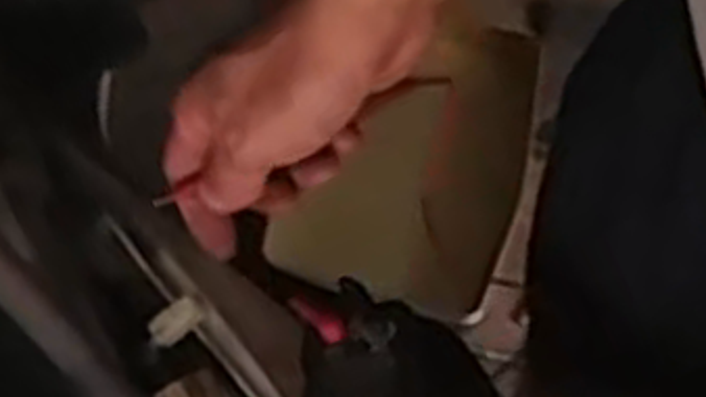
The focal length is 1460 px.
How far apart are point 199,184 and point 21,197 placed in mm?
151

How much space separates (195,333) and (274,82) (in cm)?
19.0

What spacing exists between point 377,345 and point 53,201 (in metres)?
0.194

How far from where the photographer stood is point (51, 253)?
0.701 m

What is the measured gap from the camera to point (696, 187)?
0.534m

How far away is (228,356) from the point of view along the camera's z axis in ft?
2.205

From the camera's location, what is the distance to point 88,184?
0.768 metres

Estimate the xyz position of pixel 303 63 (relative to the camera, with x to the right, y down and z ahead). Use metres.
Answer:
(-0.017, -0.047, 0.509)

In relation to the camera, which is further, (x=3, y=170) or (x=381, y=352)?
(x=3, y=170)

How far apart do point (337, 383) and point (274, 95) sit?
6.01 inches

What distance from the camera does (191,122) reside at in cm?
56.6

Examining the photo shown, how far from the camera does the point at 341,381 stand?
618 mm

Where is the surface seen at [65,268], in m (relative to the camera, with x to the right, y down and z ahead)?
(-0.140, 0.034, 0.705)

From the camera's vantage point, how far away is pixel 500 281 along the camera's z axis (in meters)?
1.436

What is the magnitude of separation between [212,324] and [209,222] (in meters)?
0.087

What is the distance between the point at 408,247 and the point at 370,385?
2.640 ft

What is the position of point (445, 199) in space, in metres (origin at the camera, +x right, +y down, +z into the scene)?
(0.089, 0.001, 1.423)

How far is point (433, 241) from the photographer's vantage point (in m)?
1.419

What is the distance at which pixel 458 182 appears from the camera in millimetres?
1419
